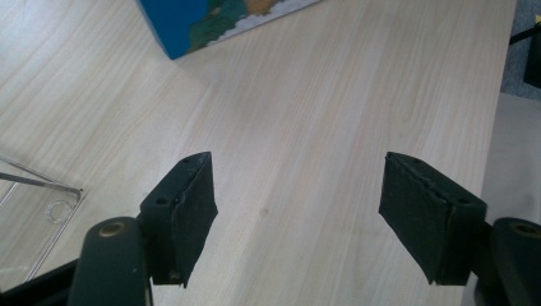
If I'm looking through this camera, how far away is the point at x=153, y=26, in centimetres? 19 centimetres.
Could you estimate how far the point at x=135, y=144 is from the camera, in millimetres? 205 millimetres.
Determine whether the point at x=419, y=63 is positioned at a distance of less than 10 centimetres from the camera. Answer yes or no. No.
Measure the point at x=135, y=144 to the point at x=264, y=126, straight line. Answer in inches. 4 inches.
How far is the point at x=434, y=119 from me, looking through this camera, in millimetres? 233 millimetres.
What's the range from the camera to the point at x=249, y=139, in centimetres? 21 centimetres.
